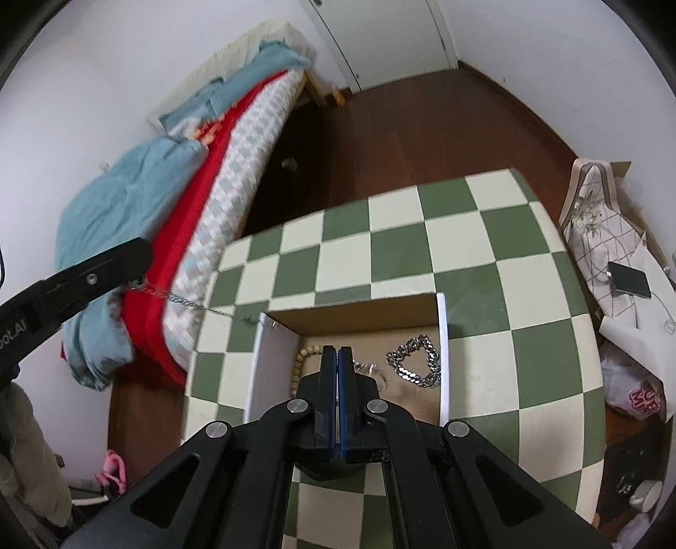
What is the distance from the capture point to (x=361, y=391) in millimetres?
93

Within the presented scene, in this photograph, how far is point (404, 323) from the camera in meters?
0.254

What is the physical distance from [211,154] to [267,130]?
0.233 metres

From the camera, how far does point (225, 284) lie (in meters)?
0.436

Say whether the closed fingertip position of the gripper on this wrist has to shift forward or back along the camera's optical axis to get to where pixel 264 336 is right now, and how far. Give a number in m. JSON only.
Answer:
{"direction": "forward", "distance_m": 0.131}

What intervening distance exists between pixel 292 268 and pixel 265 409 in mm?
208

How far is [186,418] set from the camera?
33.6 centimetres

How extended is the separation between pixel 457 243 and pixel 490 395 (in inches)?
6.97

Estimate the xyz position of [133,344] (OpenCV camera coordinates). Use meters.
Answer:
(-0.461, 0.131, 0.450)

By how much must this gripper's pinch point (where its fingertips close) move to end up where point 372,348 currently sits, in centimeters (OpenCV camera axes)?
(3.8, 2.8, 14.3)

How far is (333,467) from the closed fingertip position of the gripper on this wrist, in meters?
0.159

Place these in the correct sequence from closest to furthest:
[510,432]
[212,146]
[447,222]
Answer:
[510,432], [447,222], [212,146]

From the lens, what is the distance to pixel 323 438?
2.79 inches

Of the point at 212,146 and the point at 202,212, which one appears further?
the point at 212,146

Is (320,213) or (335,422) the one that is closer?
(335,422)

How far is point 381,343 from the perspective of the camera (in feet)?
0.888

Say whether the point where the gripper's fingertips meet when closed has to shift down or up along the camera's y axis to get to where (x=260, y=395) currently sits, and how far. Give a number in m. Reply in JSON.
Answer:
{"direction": "down", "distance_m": 0.071}

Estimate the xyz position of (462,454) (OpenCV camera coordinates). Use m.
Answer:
(0.035, 0.047, 0.055)

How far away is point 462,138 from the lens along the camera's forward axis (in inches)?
38.17

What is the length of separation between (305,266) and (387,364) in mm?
185

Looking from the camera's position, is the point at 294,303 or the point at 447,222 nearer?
the point at 447,222

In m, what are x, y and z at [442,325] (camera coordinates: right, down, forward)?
(0.080, 0.029, 0.183)

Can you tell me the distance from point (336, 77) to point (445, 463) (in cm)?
226.9

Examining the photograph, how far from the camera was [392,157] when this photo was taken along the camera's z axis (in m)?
1.093

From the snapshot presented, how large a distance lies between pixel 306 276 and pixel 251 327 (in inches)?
4.33

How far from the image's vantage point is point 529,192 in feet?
0.874

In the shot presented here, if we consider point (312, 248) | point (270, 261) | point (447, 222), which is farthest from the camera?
point (270, 261)
